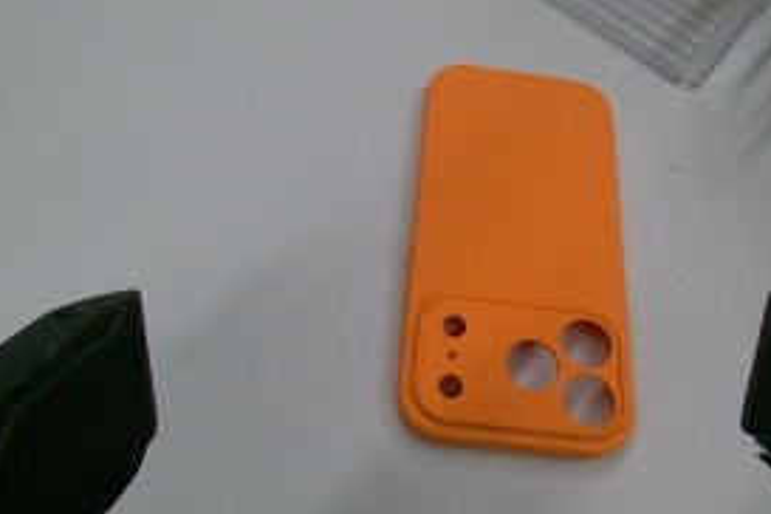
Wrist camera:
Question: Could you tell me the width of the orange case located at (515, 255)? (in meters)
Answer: Looks like 0.075 m.

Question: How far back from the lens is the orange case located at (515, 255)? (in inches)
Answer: The orange case located at (515, 255) sits about 8.4 in away.

